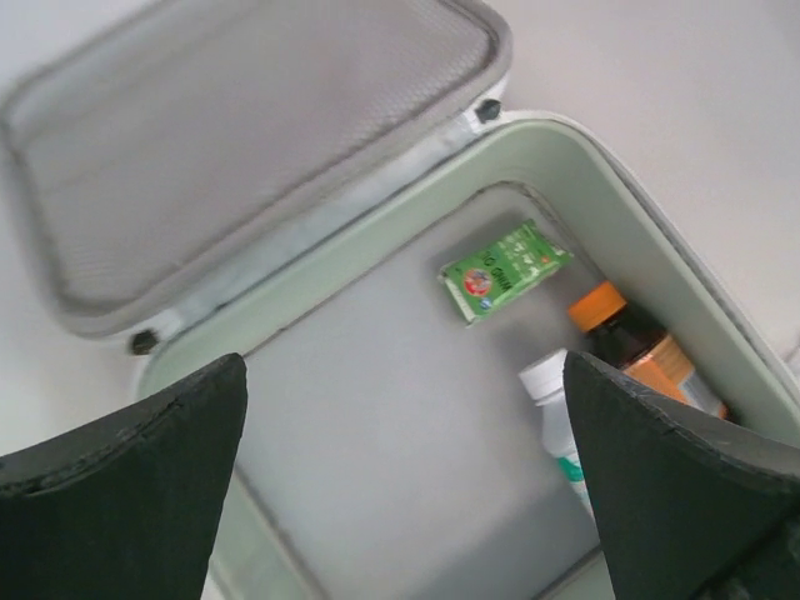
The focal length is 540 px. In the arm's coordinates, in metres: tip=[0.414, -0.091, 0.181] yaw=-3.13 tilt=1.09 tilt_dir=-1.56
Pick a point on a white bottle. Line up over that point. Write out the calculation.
White bottle: pixel (543, 375)
Spot straight below the gripper: (406, 393)
Error right in the image ≈ 0.070 m
Error up in the image ≈ 0.007 m
Image right, in the arm's axes = (cos(yaw), sin(yaw)) = (cos(-3.13), sin(-3.13)) = (-1.000, -0.012)
Image up, in the arm's axes = (-sin(yaw), cos(yaw)) = (0.012, -1.000)
Move = error right × image right + error up × image up = 0.070 × (-1.000, -0.012) + 0.007 × (0.012, -1.000) = (-0.070, -0.008) m
Target = tip + move = (0.414, -0.091) + (-0.070, -0.008) = (0.344, -0.099) m
Length of the move = √((-0.070)² + (-0.008)²) = 0.070 m
Lined up already (within 0.02 m)? 0.070 ≥ 0.02, so no
